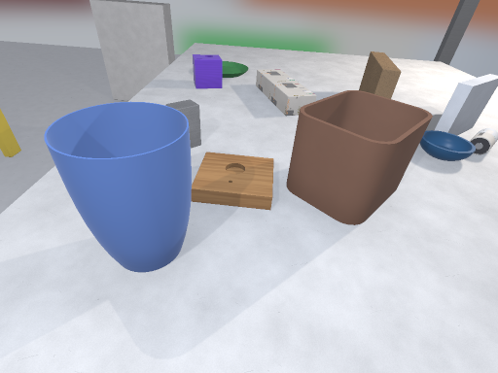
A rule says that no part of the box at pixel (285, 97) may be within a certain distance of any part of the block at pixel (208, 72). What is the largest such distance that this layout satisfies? 3.7in.
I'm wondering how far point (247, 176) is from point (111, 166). 8.0in.
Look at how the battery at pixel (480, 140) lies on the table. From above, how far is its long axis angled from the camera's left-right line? 43 degrees.
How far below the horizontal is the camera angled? 37 degrees.
